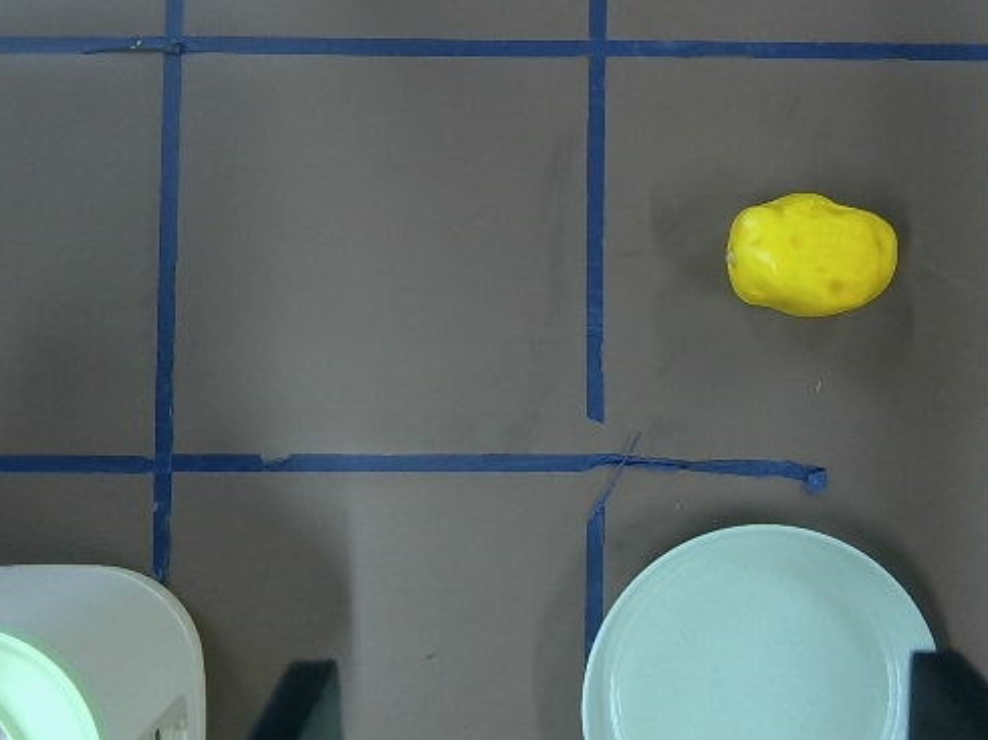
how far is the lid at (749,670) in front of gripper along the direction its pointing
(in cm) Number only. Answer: 35.1
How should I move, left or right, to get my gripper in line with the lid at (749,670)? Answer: right
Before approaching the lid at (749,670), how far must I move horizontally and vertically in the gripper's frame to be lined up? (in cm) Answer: right: 9.9 and down: 16.2
